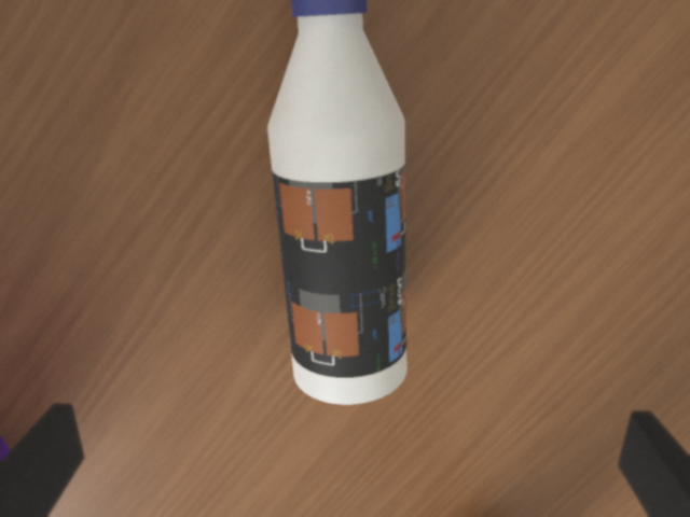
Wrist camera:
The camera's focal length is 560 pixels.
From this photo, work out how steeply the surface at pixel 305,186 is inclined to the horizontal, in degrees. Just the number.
36
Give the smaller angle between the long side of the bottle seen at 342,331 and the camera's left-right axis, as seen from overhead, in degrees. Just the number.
87
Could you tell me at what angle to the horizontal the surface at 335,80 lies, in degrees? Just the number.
25
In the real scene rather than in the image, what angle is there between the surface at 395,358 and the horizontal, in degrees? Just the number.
40
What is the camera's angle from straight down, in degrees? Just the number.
25
